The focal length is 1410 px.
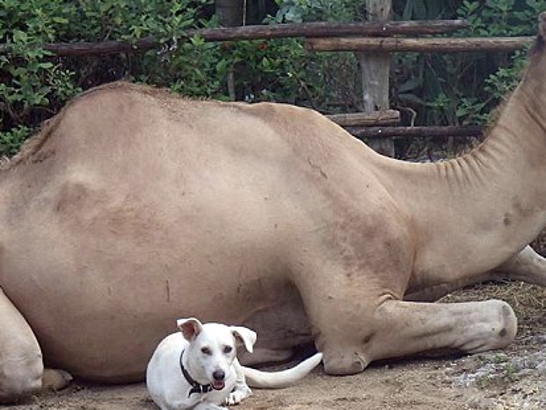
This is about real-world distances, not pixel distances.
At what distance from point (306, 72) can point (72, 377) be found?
3.21 meters

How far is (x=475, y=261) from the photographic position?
6.90 m

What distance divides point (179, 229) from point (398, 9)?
5926 millimetres

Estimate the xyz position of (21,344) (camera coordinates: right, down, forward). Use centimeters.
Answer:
(-111, 62, 625)

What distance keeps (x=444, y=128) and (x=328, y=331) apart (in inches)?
121

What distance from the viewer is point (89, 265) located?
6.40m

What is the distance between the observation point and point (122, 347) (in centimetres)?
651

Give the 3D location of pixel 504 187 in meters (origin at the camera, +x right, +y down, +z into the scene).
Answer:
(1.15, -0.09, 6.99)

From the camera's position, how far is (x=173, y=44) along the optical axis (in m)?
8.26

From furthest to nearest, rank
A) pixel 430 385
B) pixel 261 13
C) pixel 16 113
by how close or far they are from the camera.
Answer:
pixel 261 13 > pixel 16 113 > pixel 430 385

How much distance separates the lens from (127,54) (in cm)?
846

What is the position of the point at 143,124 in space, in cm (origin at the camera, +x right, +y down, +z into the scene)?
(-61, -38, 671)

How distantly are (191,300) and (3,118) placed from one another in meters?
2.09

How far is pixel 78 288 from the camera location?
6404mm

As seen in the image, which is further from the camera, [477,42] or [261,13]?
[261,13]

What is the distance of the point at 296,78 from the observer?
9024mm

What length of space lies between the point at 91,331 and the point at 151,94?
48.0 inches

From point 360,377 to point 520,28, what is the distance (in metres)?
4.94

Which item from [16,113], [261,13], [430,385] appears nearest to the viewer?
[430,385]

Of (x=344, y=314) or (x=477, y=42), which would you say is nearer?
(x=344, y=314)

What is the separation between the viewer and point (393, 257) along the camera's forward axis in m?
6.60

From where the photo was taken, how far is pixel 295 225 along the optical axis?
21.4ft
